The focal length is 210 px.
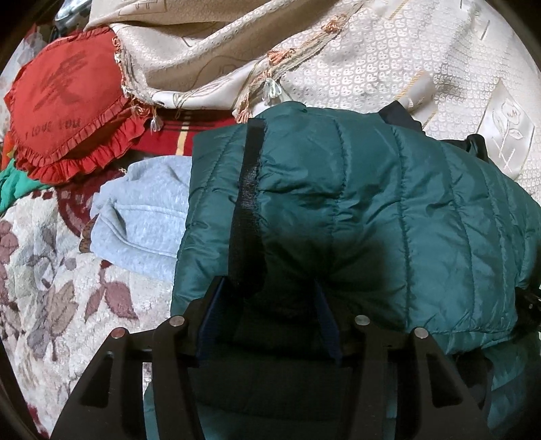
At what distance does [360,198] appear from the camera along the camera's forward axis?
115 millimetres

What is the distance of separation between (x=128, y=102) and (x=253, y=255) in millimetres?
320

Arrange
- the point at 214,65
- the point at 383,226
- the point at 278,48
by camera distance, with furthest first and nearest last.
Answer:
the point at 214,65
the point at 278,48
the point at 383,226

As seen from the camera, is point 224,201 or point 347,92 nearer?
point 224,201

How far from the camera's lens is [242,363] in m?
0.091

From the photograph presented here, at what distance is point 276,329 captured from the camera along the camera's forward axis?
0.099 meters

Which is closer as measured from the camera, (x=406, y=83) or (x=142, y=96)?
(x=406, y=83)

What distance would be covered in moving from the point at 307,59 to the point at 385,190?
0.624ft

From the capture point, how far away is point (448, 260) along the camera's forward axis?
98 mm

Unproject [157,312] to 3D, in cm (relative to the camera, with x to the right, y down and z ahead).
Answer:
(-9.2, 6.9, 14.1)

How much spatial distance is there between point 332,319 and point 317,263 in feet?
0.111

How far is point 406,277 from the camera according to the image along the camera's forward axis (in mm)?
99

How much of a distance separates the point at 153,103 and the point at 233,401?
0.325m

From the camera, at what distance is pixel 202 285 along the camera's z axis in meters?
0.111

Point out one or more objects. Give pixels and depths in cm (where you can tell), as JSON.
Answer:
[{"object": "black zipper strip", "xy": [249, 203]}, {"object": "cream embossed quilt", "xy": [355, 68], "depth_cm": 17.1}, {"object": "pale blue knitted garment", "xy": [142, 223], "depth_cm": 17.6}, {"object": "floral cream-and-maroon bedspread", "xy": [44, 291]}, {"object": "dark green quilted puffer jacket", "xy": [389, 210], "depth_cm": 11.5}, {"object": "red frilled heart cushion", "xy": [64, 102]}]

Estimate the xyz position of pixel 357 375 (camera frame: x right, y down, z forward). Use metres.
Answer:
(0.027, 0.047, 0.049)

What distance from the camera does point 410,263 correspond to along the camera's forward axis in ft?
0.334

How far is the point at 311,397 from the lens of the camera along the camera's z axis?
7.9 centimetres
